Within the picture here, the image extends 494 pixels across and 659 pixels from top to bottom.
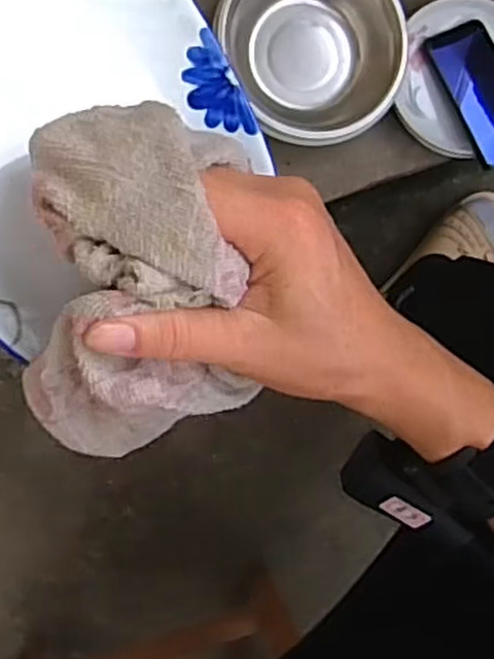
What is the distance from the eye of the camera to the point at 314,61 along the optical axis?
0.80 m

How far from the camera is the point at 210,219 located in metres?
0.28

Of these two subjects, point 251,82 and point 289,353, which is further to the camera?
point 251,82

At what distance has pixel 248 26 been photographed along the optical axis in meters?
0.73

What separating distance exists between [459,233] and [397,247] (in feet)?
0.30

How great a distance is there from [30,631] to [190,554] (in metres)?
0.19

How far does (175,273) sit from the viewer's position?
0.28 metres

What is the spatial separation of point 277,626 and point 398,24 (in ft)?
2.26

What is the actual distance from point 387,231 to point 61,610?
57.8cm

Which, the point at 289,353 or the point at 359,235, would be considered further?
the point at 359,235

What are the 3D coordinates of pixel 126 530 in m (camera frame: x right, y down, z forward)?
(-0.139, 0.231, 0.892)

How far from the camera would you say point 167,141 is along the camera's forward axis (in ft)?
0.95

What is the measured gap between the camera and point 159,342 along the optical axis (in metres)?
0.29

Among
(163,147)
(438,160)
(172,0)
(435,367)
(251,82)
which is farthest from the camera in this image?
(438,160)

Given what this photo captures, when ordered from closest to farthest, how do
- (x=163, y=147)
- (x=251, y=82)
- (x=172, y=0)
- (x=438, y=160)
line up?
(x=163, y=147) → (x=172, y=0) → (x=251, y=82) → (x=438, y=160)

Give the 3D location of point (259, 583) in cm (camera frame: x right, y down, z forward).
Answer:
(1.6, 29.7, 90.6)

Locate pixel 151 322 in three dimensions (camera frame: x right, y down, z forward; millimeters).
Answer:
(-37, -3, 292)

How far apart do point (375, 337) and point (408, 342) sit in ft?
0.07

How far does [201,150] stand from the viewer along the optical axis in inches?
12.67

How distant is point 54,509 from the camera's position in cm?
86.7

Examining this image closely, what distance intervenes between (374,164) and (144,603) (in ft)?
1.87

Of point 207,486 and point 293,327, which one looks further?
point 207,486

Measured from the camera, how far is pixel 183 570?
906 millimetres
